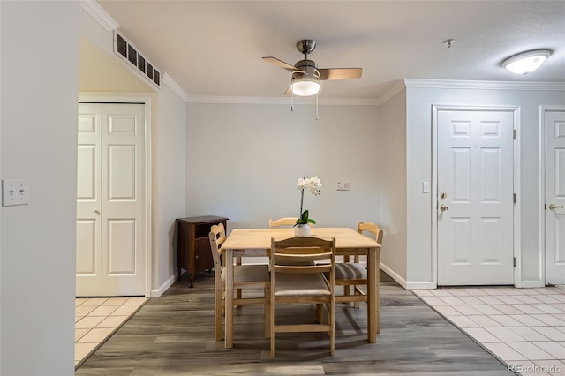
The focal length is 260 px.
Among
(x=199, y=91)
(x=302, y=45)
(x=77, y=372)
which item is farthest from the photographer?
(x=199, y=91)

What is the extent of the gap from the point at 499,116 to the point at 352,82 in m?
1.77

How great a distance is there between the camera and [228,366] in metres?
1.75

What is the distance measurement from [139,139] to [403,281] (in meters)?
3.40

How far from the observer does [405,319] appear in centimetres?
235

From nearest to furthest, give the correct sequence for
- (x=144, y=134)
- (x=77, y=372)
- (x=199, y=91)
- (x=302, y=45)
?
(x=77, y=372) → (x=302, y=45) → (x=144, y=134) → (x=199, y=91)

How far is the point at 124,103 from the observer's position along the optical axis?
9.01 ft

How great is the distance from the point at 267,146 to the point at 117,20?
2192 mm

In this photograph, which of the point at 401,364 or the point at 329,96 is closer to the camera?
the point at 401,364

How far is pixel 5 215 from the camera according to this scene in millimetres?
1062

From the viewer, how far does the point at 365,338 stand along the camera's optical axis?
206 centimetres

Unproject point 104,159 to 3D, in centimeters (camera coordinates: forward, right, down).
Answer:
(274, -188, -30)

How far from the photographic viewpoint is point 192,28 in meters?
2.00

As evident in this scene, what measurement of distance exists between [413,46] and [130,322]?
349 cm

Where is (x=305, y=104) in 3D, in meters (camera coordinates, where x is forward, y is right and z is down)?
(3.79, 0.34, -1.22)

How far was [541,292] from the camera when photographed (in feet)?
9.63

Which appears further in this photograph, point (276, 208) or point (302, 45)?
point (276, 208)

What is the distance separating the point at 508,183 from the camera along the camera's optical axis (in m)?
3.06

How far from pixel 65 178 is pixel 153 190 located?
142 cm

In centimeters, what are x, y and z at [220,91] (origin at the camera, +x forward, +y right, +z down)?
(344, -83, -128)

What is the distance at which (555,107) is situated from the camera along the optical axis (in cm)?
308

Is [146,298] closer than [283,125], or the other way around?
[146,298]

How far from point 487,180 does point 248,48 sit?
306 centimetres
